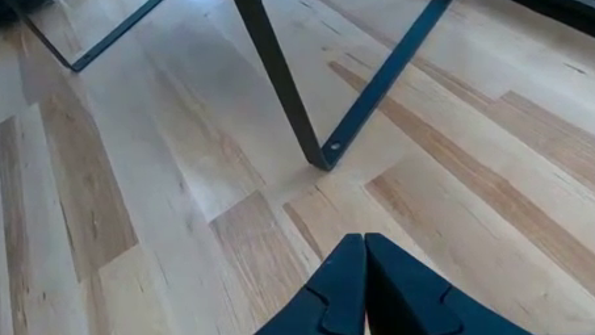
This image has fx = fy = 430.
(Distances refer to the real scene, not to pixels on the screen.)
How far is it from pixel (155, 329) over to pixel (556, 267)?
About 211mm
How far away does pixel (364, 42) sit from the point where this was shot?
About 334mm
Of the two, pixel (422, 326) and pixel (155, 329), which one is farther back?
Pixel (155, 329)
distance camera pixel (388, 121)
About 279mm
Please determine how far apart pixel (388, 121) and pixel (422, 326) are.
About 230mm
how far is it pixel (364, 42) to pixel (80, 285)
About 263mm
